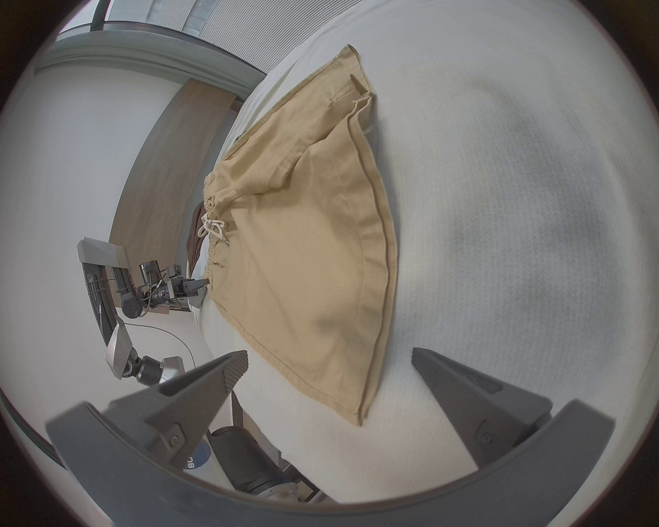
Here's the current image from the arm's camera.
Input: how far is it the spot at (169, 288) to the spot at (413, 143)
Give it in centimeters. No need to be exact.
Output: roughly 53 centimeters
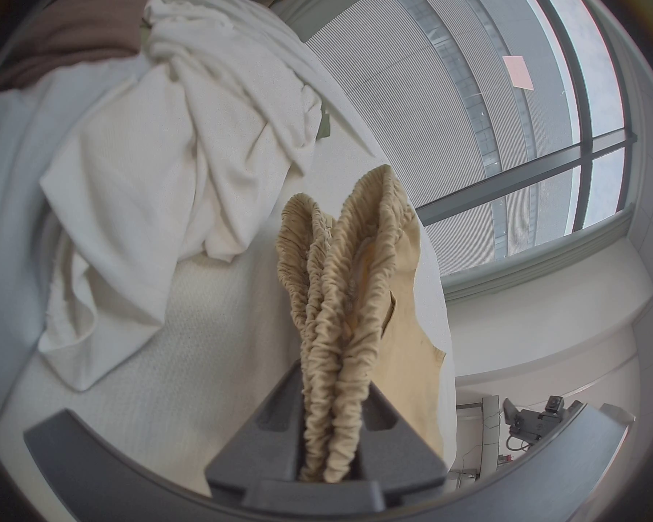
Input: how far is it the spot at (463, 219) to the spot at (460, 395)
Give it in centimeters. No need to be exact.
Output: roughly 192 centimeters
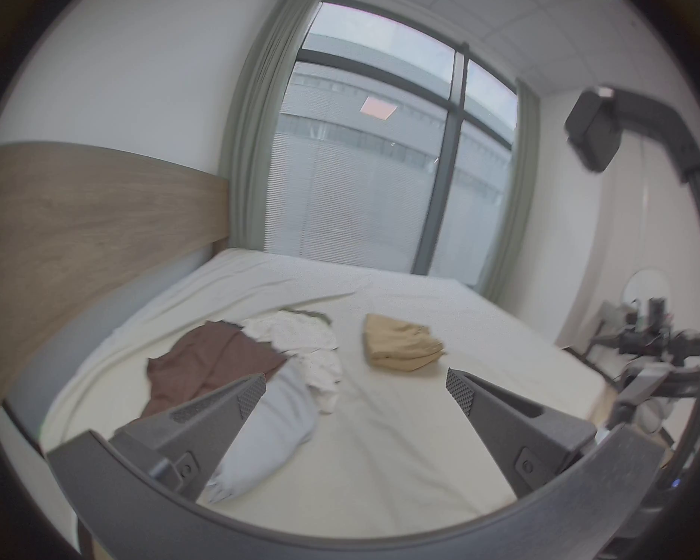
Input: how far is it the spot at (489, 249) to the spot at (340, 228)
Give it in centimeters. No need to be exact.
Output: roughly 148 centimeters
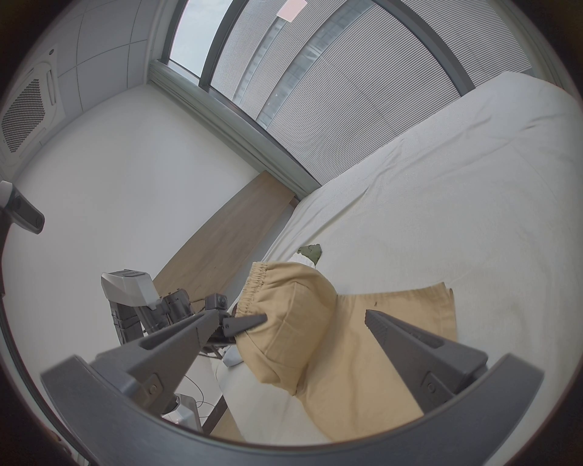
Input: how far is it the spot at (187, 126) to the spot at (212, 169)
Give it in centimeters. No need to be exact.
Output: roughly 59 centimeters
